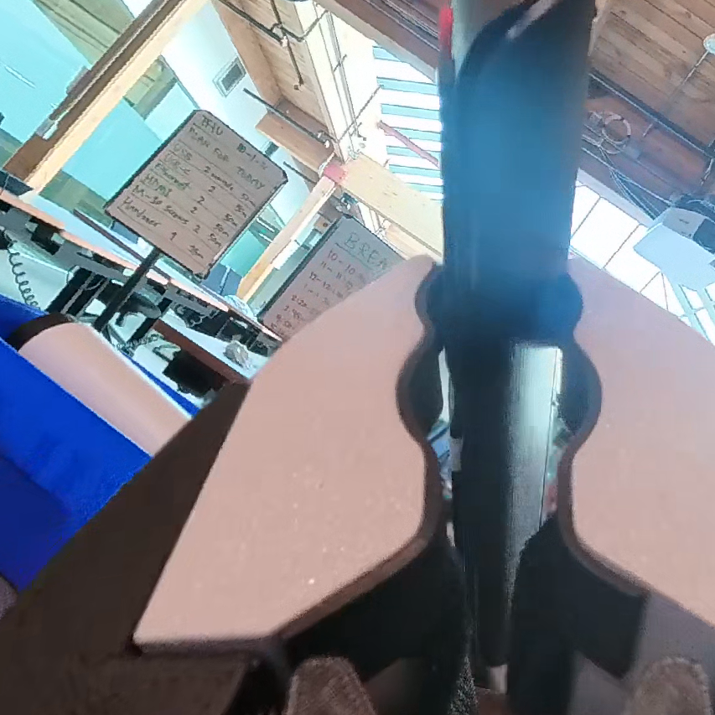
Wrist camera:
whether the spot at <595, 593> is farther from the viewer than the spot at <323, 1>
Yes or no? No
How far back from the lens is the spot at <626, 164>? Approximately 4.32 m
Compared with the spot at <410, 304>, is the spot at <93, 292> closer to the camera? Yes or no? No
